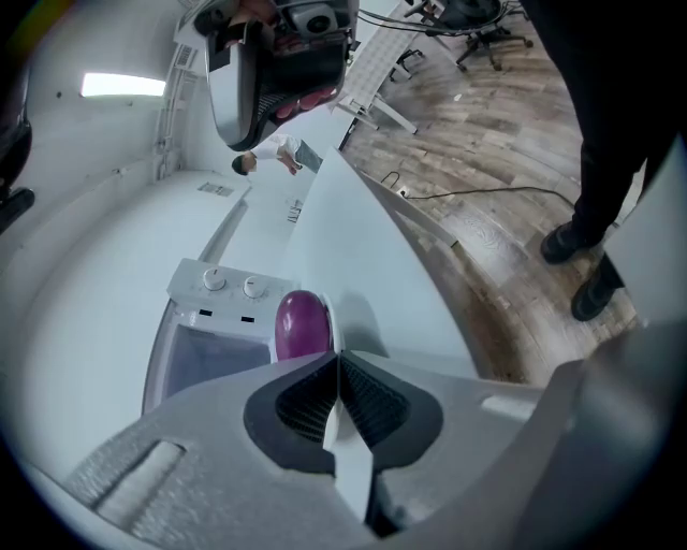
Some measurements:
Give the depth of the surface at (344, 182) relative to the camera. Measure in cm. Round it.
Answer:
27 centimeters.
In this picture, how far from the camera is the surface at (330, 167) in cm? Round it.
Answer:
37 centimeters.
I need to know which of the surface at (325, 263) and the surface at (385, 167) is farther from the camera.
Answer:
The surface at (385, 167).
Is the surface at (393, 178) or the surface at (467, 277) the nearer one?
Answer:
The surface at (467, 277).
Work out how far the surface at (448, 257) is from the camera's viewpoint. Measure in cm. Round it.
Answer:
79 centimeters.
